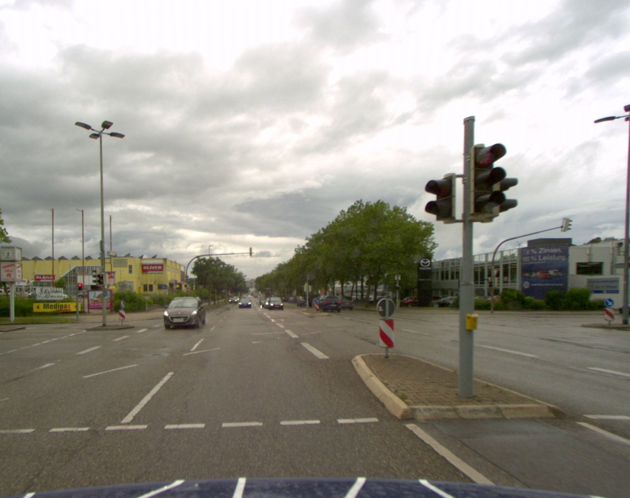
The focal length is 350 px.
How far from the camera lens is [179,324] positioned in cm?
1610

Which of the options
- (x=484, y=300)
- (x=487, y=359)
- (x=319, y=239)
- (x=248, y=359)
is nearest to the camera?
(x=248, y=359)

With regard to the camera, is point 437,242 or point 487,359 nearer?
point 487,359

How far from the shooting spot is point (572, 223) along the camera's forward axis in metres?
28.0

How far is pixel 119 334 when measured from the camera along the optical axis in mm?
14470

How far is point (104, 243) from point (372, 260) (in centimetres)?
3076

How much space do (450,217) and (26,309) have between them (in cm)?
3068

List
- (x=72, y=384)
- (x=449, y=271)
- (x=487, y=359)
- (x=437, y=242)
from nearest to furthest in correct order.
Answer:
(x=72, y=384) < (x=487, y=359) < (x=437, y=242) < (x=449, y=271)

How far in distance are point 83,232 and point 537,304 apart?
4059cm

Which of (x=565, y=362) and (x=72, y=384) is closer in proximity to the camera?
(x=72, y=384)

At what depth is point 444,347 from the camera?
37.7ft

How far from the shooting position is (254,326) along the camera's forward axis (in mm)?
18110

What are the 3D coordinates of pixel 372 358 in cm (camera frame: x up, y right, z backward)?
(-276, 136, -905)

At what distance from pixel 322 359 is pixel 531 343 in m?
7.77

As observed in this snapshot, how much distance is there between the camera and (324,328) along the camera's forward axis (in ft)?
56.4

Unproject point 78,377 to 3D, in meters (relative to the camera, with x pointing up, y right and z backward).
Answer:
(-2.78, -5.23, -6.63)

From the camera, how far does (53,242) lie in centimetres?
2616

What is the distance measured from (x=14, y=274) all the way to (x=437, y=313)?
33.4m

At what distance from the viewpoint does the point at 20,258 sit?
21.6 m

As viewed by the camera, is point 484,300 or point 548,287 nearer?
point 484,300

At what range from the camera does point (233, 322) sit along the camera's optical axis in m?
21.5

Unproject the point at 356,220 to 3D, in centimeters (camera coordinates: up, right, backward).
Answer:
(331, 458, -4682)

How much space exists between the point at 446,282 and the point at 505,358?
4942 cm
